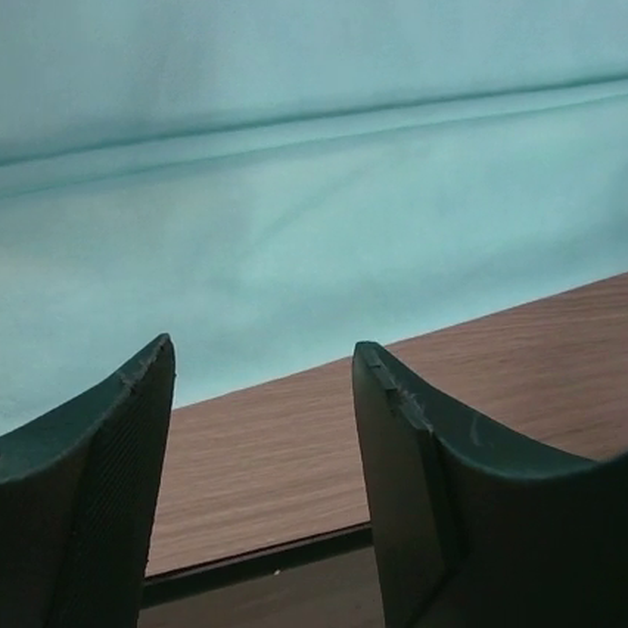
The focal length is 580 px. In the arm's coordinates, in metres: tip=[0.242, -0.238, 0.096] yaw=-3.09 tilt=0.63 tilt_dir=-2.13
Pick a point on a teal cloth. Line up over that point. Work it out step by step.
Teal cloth: at (267, 145)
Spot straight below the gripper: (186, 258)
Error right in the image ≈ 0.032 m
Error up in the image ≈ 0.040 m
Image right, in the arm's axes = (cos(yaw), sin(yaw)) = (cos(-3.09), sin(-3.09)) = (-0.999, -0.052)
Image up, in the arm's axes = (-sin(yaw), cos(yaw)) = (0.052, -0.999)
Move = error right × image right + error up × image up = 0.032 × (-0.999, -0.052) + 0.040 × (0.052, -0.999) = (-0.030, -0.042) m
New position = tip + move = (0.242, -0.238) + (-0.030, -0.042) = (0.212, -0.280) m
Distance to move = √((-0.030)² + (-0.042)²) = 0.052 m
Lined up already (within 0.02 m)? 0.052 ≥ 0.02, so no
